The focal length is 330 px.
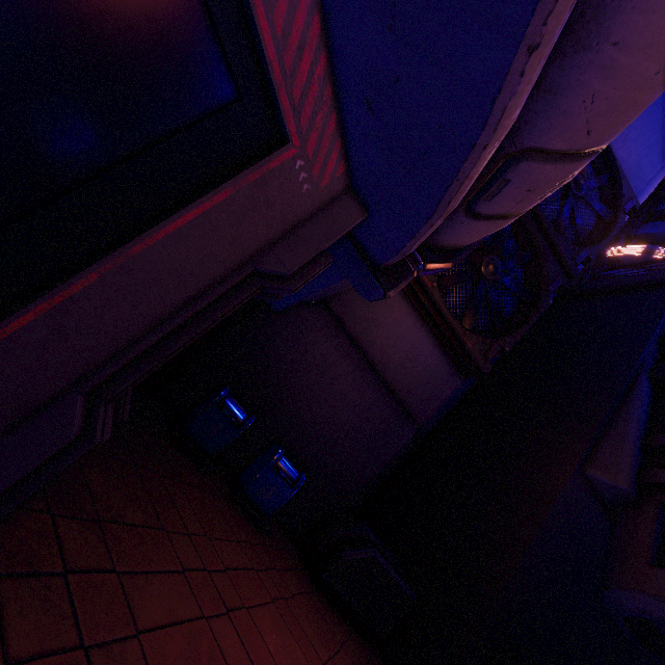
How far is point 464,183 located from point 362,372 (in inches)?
270

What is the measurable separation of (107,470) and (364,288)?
307 centimetres

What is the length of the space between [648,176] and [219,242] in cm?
1703

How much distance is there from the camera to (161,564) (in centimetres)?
290

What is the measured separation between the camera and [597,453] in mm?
7652

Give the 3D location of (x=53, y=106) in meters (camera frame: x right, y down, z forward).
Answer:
(-1.07, -0.87, 1.27)

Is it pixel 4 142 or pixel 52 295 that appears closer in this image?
pixel 4 142

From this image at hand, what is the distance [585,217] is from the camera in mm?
10453

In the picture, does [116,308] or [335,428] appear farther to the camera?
[335,428]

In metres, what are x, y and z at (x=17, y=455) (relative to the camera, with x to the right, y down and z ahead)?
(-1.62, 0.63, 1.70)

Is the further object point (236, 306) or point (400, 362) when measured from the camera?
point (400, 362)

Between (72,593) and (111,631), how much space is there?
0.34 metres

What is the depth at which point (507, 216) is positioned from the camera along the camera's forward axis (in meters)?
2.47

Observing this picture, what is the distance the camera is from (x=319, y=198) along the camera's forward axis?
2219 mm

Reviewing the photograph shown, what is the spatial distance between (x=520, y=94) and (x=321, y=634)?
6502 millimetres

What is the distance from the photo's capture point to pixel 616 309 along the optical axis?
10922mm

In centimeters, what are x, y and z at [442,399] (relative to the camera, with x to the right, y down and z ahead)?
(300, 184, 911)

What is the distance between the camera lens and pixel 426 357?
29.4 feet

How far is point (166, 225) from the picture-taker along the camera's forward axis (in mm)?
1667

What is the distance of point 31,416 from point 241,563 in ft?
12.0

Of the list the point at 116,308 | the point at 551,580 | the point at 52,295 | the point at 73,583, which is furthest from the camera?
the point at 551,580

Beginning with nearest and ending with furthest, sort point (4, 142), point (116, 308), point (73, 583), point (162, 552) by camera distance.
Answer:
point (4, 142)
point (116, 308)
point (73, 583)
point (162, 552)

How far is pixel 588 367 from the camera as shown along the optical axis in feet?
31.7
